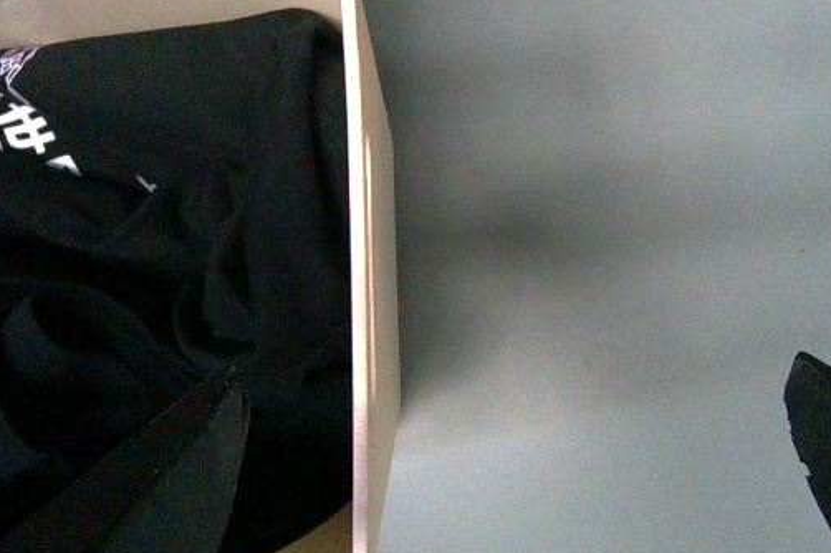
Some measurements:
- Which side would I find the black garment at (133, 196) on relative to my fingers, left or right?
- Left
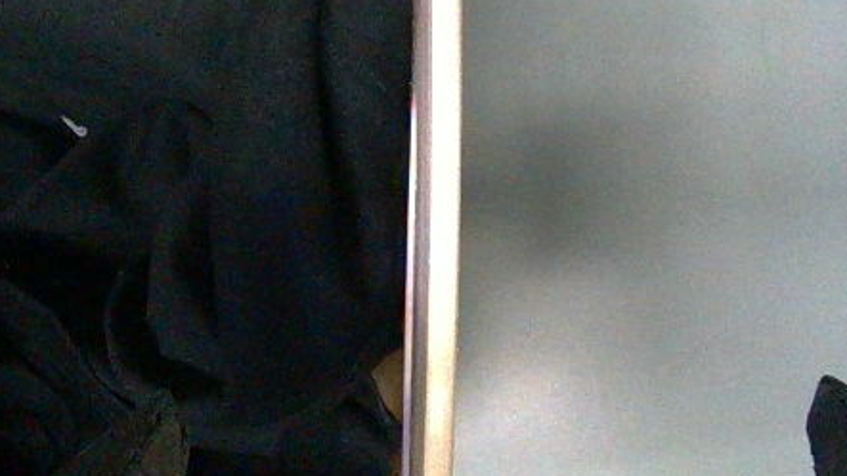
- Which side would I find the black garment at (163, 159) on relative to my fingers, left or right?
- Left
